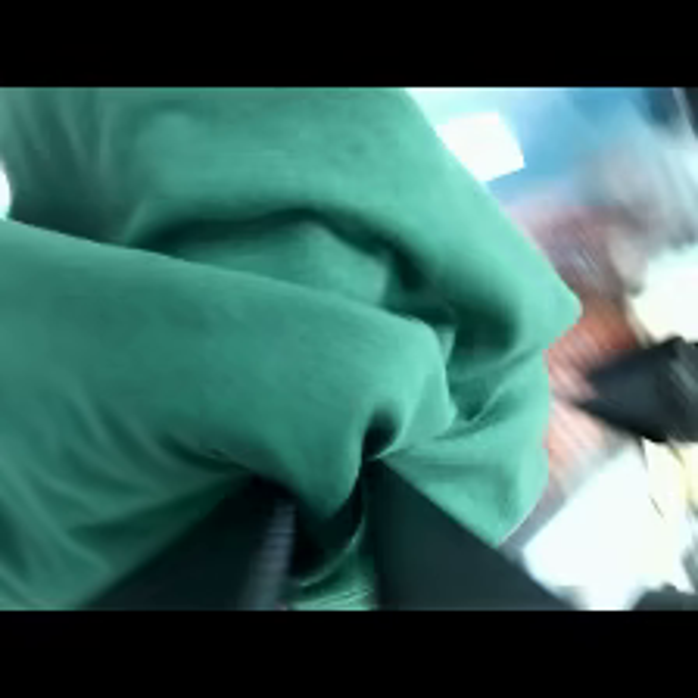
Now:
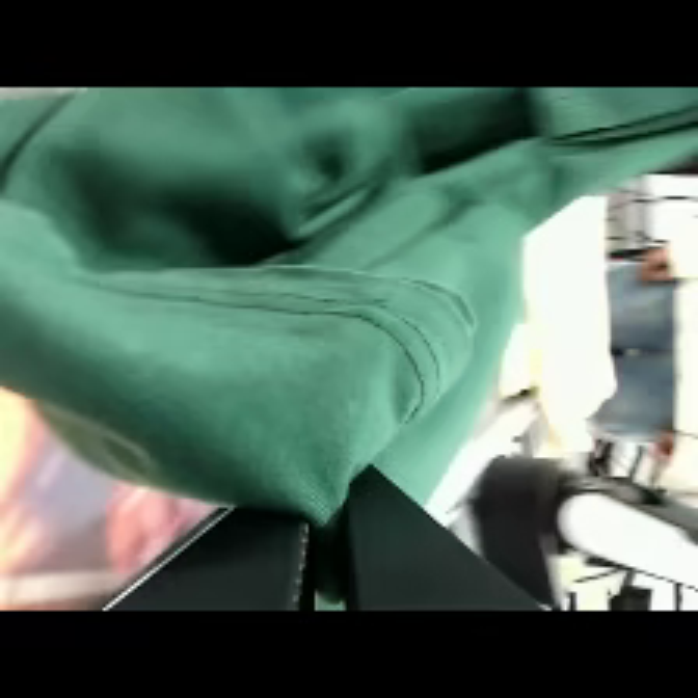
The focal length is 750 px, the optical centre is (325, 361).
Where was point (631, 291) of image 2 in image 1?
out of view
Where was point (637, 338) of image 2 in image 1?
out of view
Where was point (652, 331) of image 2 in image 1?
out of view
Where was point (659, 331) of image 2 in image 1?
out of view
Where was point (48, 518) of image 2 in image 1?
out of view
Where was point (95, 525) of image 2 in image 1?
out of view
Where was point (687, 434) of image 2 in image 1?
out of view
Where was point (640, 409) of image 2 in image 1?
out of view
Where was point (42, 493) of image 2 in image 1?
out of view
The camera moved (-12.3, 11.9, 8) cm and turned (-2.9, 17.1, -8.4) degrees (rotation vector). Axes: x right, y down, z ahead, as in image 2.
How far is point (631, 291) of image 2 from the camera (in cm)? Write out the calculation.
In image 1: out of view, so can't triangulate
Estimated depth ~ 132.1 cm
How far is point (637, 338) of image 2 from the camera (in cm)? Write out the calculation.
In image 1: out of view, so can't triangulate
Estimated depth ~ 131.6 cm
